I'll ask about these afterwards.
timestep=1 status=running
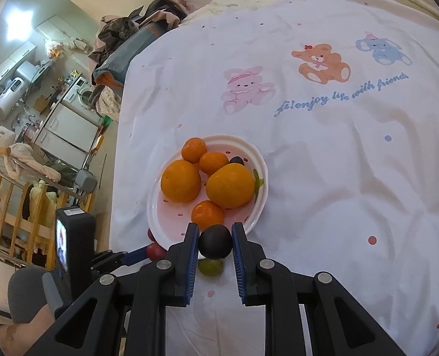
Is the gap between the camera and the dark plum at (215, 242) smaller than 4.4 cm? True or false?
false
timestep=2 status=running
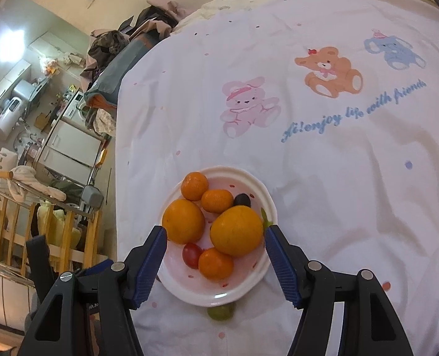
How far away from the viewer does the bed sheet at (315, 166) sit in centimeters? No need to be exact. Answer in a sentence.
From where the picture was taken, the bed sheet at (315, 166) is about 21 cm away.
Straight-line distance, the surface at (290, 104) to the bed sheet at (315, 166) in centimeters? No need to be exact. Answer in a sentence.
The Euclidean distance from the surface at (290, 104) to the bed sheet at (315, 166) measures 11 cm.
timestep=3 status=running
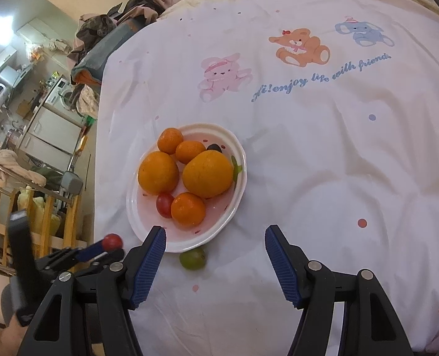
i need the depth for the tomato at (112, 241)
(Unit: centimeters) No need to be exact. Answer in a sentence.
The tomato at (112, 241) appears at a camera distance of 22 cm.
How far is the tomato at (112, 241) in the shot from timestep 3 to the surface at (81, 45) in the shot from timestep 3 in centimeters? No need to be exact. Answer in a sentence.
The distance from the tomato at (112, 241) in the shot from timestep 3 to the surface at (81, 45) in the shot from timestep 3 is 100 cm.
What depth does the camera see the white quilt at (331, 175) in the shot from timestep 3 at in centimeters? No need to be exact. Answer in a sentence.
The white quilt at (331, 175) in the shot from timestep 3 sits 19 cm from the camera.
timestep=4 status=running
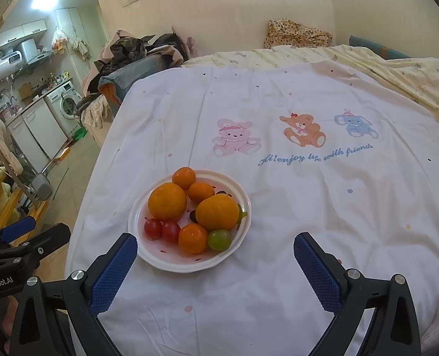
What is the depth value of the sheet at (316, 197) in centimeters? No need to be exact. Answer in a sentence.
The range from the camera to the sheet at (316, 197) is 28 cm.
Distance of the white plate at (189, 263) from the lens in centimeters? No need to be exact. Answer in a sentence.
Relative to the camera, the white plate at (189, 263) sits at a depth of 24 cm.
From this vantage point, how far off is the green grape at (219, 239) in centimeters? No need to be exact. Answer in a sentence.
The distance between the camera and the green grape at (219, 239) comes out to 23 cm.
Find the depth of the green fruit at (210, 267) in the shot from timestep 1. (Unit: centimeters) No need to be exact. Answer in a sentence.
Seen from the camera, the green fruit at (210, 267) in the shot from timestep 1 lies at a depth of 21 cm.
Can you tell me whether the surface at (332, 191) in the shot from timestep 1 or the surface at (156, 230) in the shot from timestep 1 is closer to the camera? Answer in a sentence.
Checking the surface at (332, 191) in the shot from timestep 1 against the surface at (156, 230) in the shot from timestep 1, the one with less depth is the surface at (332, 191) in the shot from timestep 1.
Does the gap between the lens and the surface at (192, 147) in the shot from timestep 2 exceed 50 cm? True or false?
false
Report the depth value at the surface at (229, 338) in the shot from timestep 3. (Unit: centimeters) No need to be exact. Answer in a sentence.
The surface at (229, 338) in the shot from timestep 3 is at a depth of 15 cm.
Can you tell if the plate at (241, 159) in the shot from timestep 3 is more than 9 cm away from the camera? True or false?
true
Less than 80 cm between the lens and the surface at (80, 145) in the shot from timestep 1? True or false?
false
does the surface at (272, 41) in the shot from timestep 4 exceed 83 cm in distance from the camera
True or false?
true
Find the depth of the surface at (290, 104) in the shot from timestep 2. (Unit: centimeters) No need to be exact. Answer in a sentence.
The camera sees the surface at (290, 104) in the shot from timestep 2 at a depth of 26 cm.
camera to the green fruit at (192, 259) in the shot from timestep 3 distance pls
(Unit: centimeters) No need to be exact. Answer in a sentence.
Measured from the camera, the green fruit at (192, 259) in the shot from timestep 3 is 21 cm away.
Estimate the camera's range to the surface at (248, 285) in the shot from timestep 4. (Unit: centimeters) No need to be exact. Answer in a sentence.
The range from the camera to the surface at (248, 285) in the shot from timestep 4 is 21 cm.
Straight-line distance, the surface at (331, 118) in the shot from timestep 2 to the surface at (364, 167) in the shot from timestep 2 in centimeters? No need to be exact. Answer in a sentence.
Going straight from the surface at (331, 118) in the shot from timestep 2 to the surface at (364, 167) in the shot from timestep 2 covers 8 cm.
